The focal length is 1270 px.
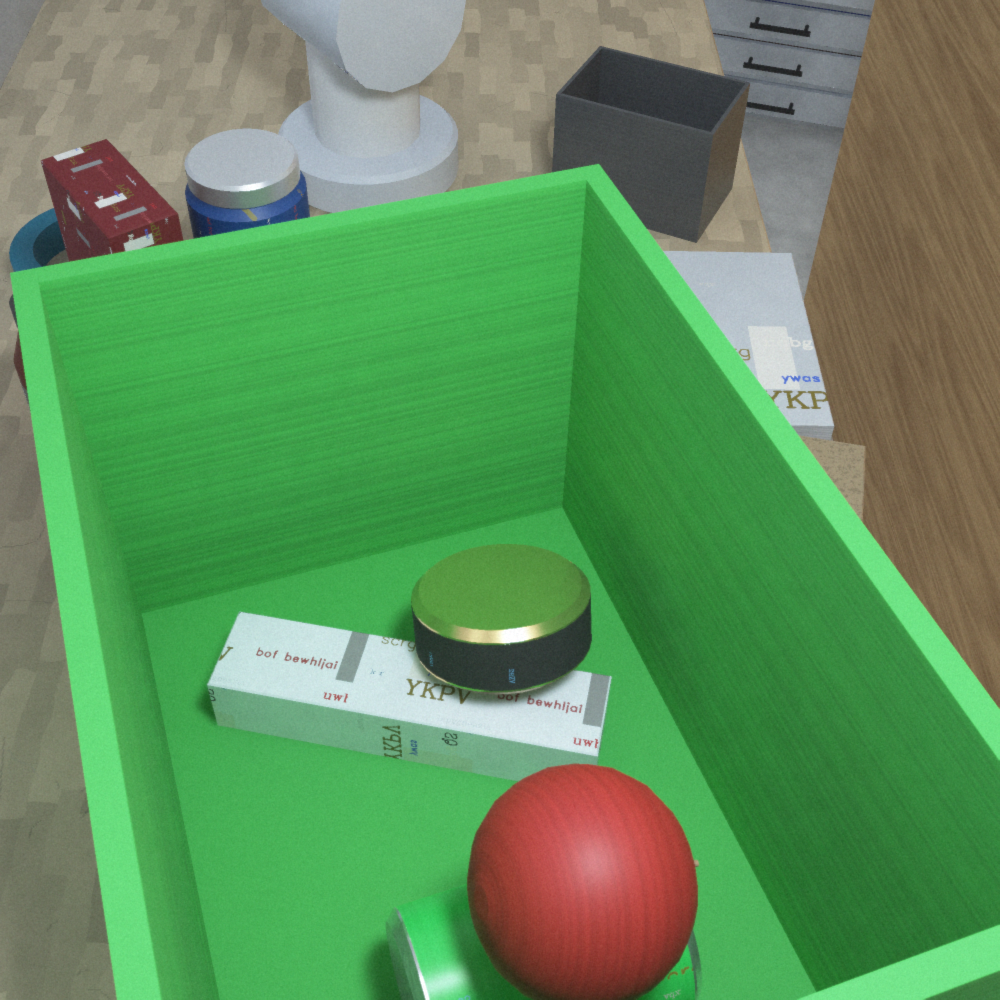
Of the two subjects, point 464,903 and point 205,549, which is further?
point 205,549

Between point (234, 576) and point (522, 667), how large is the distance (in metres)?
0.189

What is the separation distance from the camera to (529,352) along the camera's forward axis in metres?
0.633

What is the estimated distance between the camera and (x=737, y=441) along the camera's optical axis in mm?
483

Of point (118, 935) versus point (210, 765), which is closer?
point (118, 935)

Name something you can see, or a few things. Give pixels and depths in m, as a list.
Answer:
- bin (649, 149): 0.876 m

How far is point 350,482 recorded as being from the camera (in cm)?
65.4

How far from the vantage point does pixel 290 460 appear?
62.9 centimetres

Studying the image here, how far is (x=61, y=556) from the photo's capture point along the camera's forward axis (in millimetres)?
414

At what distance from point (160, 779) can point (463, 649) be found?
14.1 centimetres

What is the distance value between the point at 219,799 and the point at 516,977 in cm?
22.2

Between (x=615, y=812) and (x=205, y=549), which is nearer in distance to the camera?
(x=615, y=812)

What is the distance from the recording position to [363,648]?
61.3cm

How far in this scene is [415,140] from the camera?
3.065 feet

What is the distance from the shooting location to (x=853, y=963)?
49.5 centimetres

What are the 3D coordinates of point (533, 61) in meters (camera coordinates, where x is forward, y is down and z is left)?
(1.088, -0.377, -0.029)

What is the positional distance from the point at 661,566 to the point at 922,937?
0.691 feet

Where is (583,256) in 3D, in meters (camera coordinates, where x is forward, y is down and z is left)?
(0.596, -0.115, -0.039)
